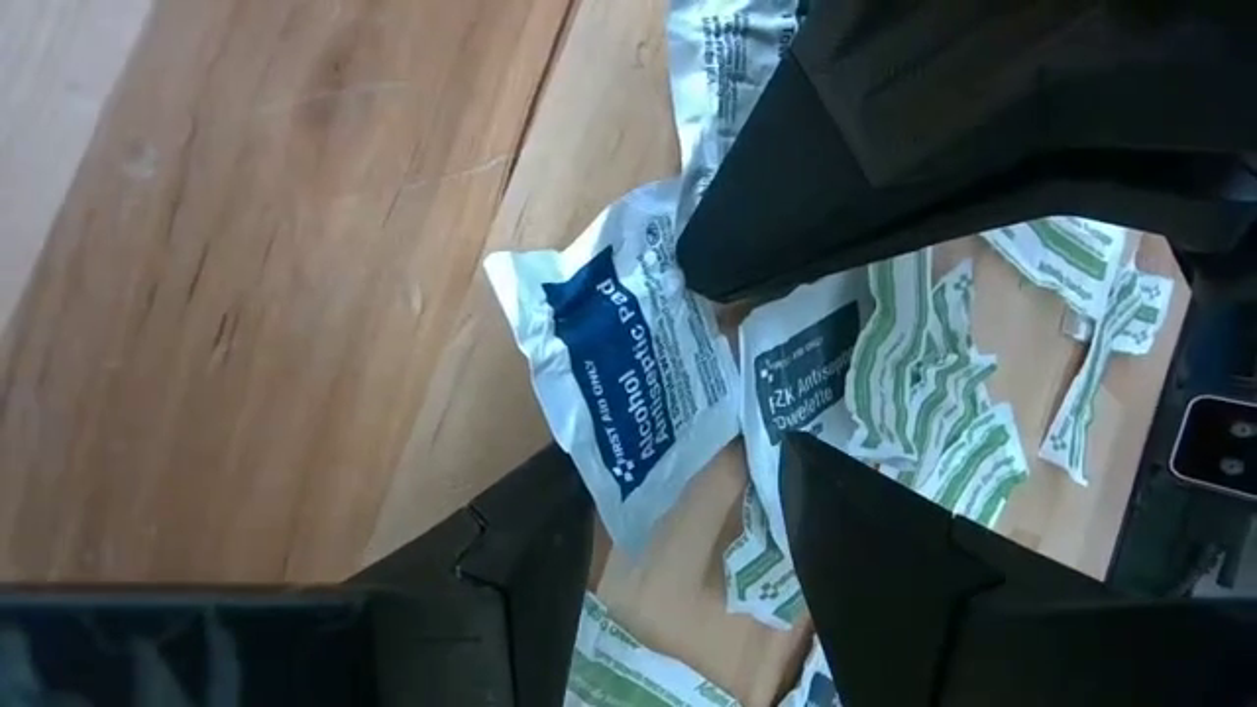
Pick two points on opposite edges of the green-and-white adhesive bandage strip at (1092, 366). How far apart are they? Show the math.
True span ≈ 7.1 cm
Opposite edges: (1063, 467), (1118, 280)
Apparent span = sqrt((1118 - 1063)^2 + (467 - 280)^2) = 195 px
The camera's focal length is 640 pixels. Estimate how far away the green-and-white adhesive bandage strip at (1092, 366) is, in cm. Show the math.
Distance from the camera = focal length * true span / apparent span = 640 * 7.1 / 195 = 23.3 cm
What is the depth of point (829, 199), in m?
0.09
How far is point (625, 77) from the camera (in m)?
0.10
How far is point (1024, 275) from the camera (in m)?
0.19
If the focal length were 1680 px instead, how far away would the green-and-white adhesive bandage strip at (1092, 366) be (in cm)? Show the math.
Distance from the camera = focal length * true span / apparent span = 1680 * 7.1 / 195 = 61.2 cm
